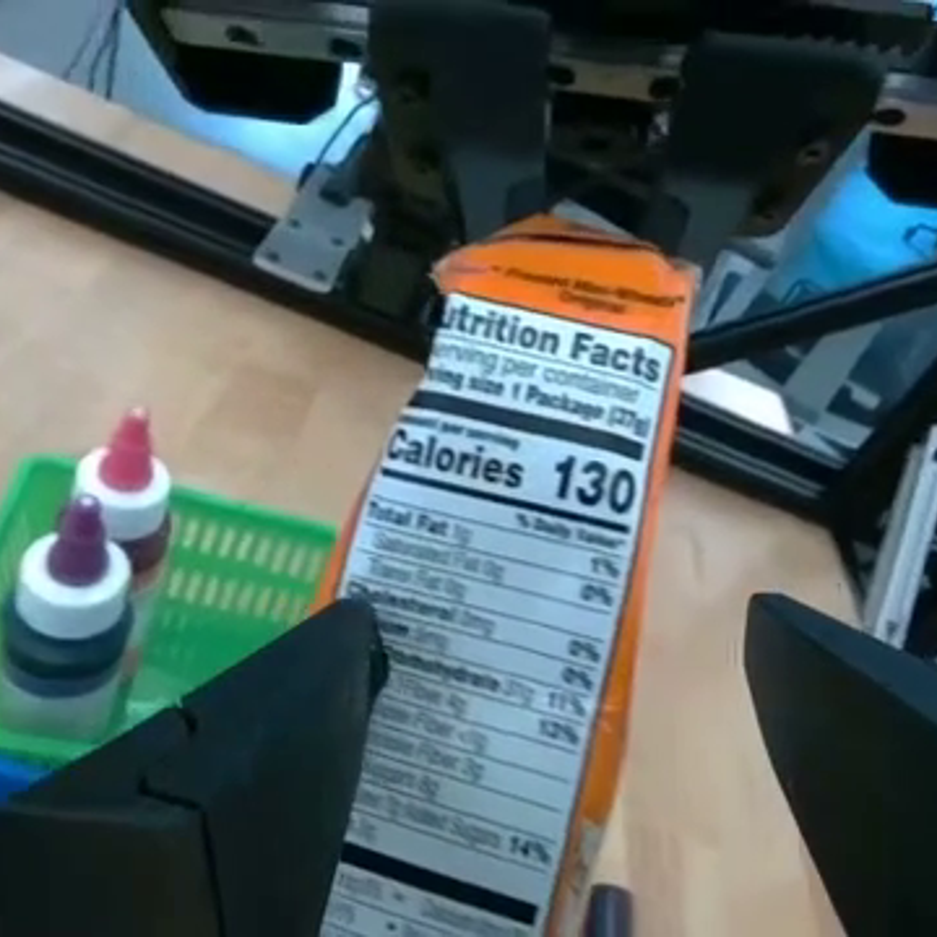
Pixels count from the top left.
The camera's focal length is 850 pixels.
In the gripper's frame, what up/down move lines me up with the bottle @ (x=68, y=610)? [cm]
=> Down 5.0 centimeters
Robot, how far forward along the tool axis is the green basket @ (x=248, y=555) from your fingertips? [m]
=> 0.199 meters
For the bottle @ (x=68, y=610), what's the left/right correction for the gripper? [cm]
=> Left 11.4 centimeters
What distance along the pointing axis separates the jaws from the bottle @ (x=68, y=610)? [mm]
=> 93 millimeters
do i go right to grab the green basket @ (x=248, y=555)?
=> Nope
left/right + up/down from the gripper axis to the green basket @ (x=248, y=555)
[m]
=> Left 0.098 meters; down 0.085 meters
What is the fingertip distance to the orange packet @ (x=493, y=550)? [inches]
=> 0.5 inches
